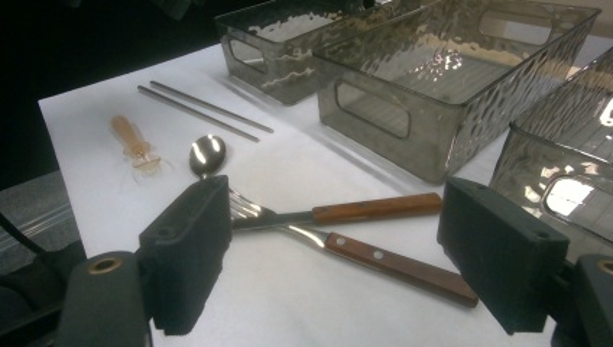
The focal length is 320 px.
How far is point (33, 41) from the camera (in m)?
0.956
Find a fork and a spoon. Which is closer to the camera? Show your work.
Fork: at (427, 276), depth: about 19.0 cm
Spoon: at (207, 153), depth: about 30.4 cm
Depths: 19.0 < 30.4
Closer to the camera: fork
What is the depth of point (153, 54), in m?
1.138
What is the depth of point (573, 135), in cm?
29.1
